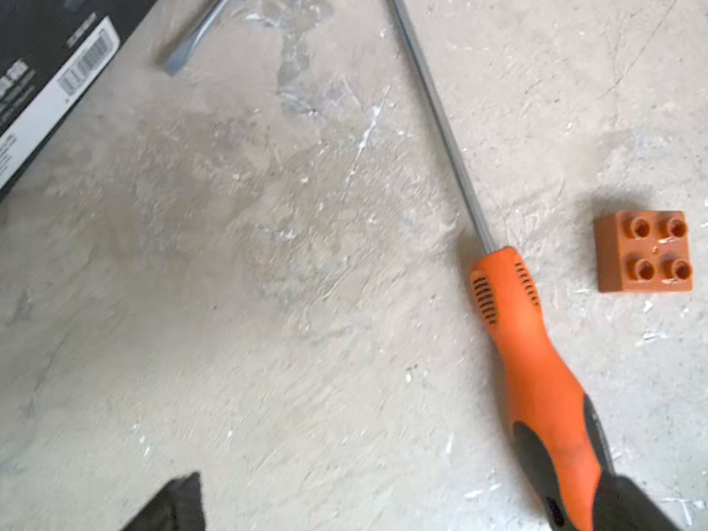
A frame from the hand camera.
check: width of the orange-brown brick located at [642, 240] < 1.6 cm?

no

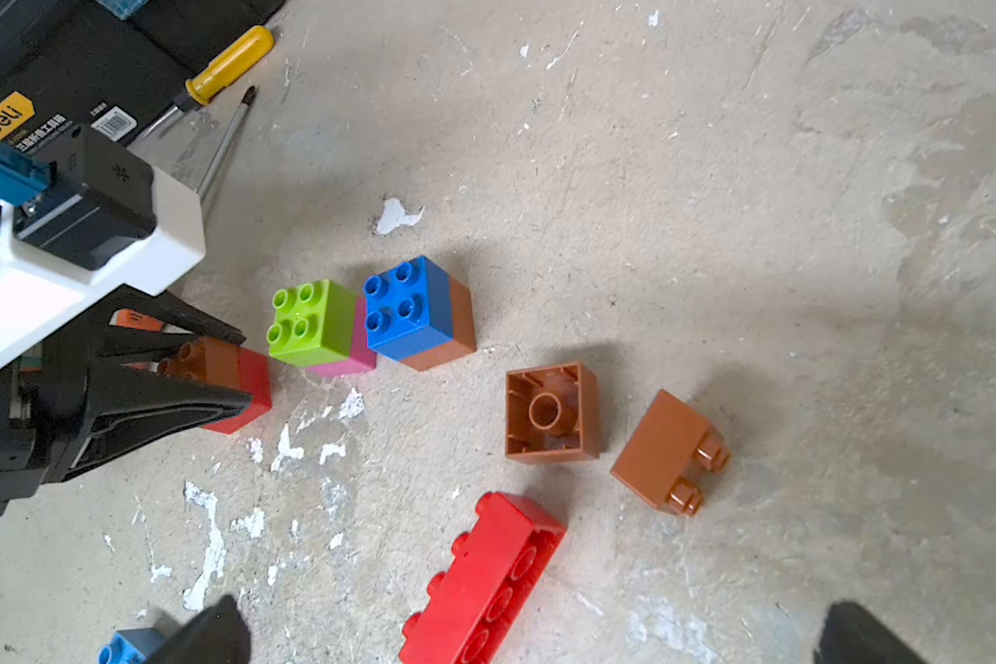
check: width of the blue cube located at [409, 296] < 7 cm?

yes

